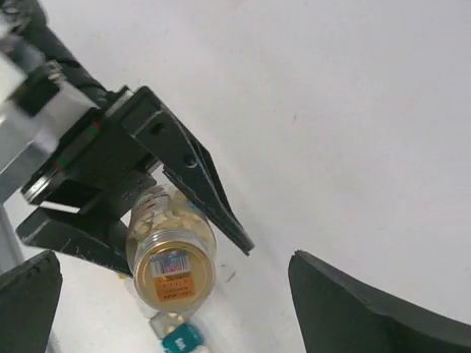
### sideways offset the yellow lid vs gripper
1 millimeter to the left to line up with the yellow lid.

### In gripper-forward terms, how far away is the yellow lid from the tips?
Roughly 14 millimeters.

